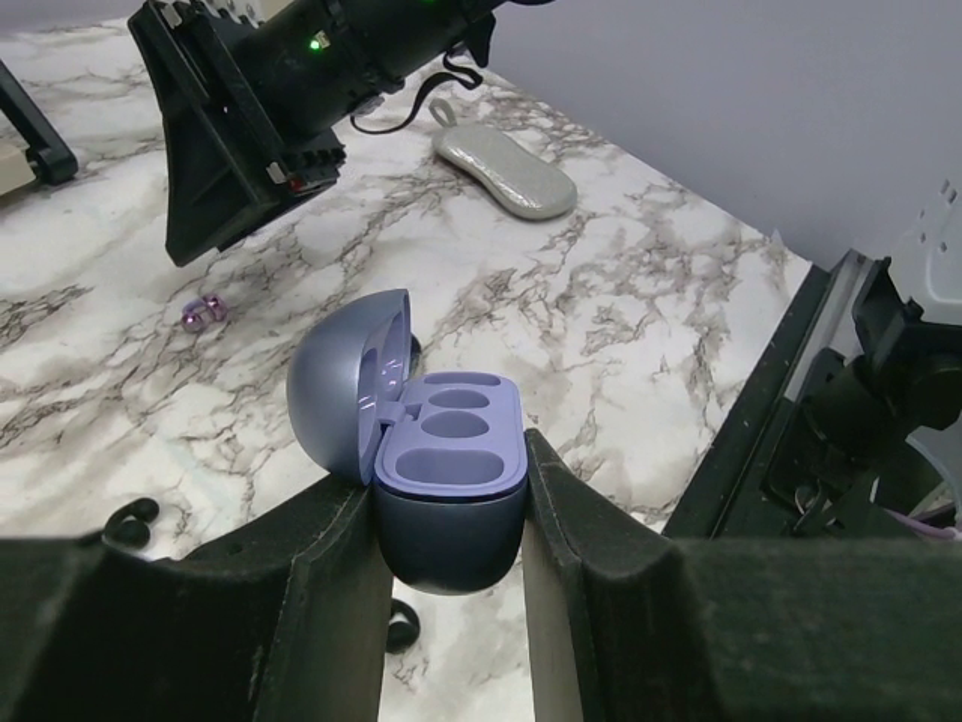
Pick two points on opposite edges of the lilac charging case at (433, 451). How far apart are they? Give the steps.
Actual span ≈ 5.5 cm
Endpoints: (334, 313), (513, 561)
Span in the image = √((513 − 334)² + (561 − 313)²) = 306 px
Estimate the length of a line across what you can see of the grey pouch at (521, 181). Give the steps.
Actual span ≈ 14.9 cm
Endpoints: (442, 130), (567, 212)
Span in the image = √((567 − 442)² + (212 − 130)²) = 149 px
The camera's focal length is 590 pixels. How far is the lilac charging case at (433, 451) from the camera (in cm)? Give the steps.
Distance from the camera = focal length × actual span / span in the image = 590 × 5.5 / 306 = 10.6 cm
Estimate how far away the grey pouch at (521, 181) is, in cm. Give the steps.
Distance from the camera = focal length × actual span / span in the image = 590 × 14.9 / 149 = 59.0 cm
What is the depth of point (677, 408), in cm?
44.2
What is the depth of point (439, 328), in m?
0.433
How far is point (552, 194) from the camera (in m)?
0.558
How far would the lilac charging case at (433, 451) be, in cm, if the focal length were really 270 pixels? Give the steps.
Distance from the camera = focal length × actual span / span in the image = 270 × 5.5 / 306 = 4.9 cm
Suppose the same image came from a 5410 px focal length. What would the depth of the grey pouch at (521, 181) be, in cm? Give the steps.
Distance from the camera = focal length × actual span / span in the image = 5410 × 14.9 / 149 = 541.0 cm
